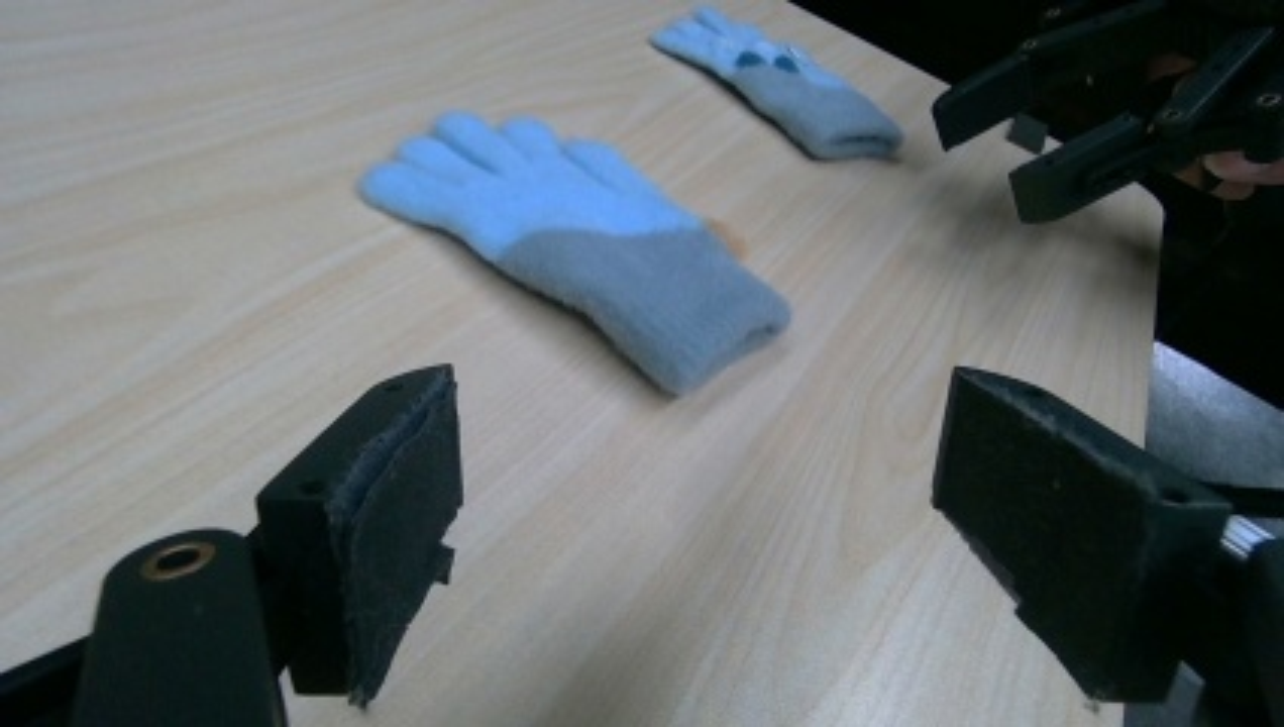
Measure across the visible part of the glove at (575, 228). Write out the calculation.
True size ≈ 13.0 cm
Edge pixels: (428, 136), (759, 344)
Apparent size = √((759 - 428)² + (344 - 136)²) = 391 px
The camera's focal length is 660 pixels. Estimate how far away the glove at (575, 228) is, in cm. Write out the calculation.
Distance = focal length × true size / apparent size = 660 × 13.0 / 391 = 21.9 cm
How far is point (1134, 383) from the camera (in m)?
0.238
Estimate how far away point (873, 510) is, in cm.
17.0
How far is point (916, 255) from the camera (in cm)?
26.0
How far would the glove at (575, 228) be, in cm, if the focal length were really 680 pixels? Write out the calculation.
Distance = focal length × true size / apparent size = 680 × 13.0 / 391 = 22.6 cm
